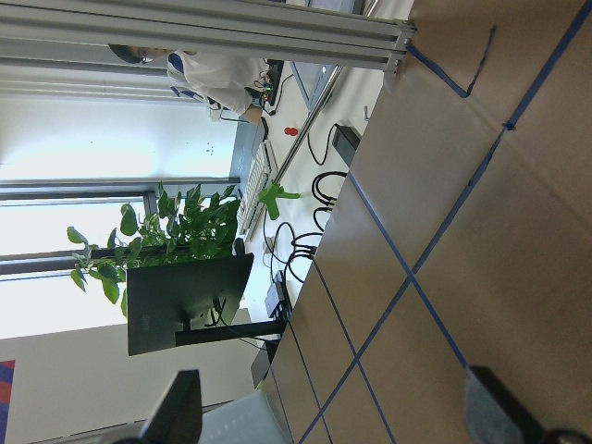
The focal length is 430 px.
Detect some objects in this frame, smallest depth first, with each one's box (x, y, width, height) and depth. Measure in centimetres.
1. aluminum extrusion bar: [0, 0, 413, 69], 51.4 cm
2. black power adapter: [332, 124, 28, 42], 86.6 cm
3. green toy: [258, 182, 42, 38], 112.1 cm
4. black computer monitor: [127, 253, 127, 103], 113.6 cm

